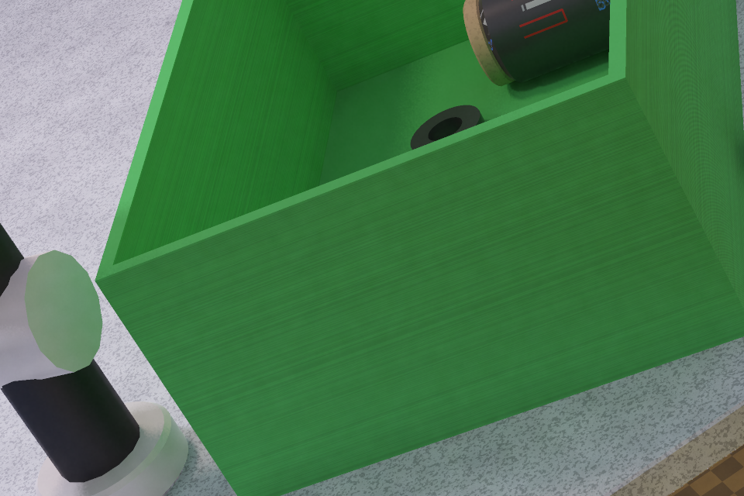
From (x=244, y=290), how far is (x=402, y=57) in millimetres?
609

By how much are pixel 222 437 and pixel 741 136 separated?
0.46m

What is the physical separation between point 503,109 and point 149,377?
0.38 meters

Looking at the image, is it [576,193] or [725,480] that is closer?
[576,193]

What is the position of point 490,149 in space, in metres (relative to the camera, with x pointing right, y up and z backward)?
(0.078, 0.065, -1.694)

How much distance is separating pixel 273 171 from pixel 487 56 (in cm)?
20.5

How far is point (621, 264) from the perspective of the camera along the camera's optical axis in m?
1.74

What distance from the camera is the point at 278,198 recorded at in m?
2.13

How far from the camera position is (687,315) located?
175.4 centimetres

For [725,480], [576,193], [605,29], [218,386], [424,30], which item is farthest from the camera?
[725,480]

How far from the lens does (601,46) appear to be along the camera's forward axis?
2152mm

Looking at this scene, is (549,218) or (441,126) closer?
(549,218)

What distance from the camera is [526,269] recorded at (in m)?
1.75

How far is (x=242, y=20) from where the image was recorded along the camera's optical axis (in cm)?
219.9

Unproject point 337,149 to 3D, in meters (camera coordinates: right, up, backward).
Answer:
(-0.030, 0.087, -2.272)

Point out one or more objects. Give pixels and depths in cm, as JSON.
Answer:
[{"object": "jar", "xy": [534, 35], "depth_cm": 214.4}]

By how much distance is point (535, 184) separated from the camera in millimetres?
1706

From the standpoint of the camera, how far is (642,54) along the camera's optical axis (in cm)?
172.9
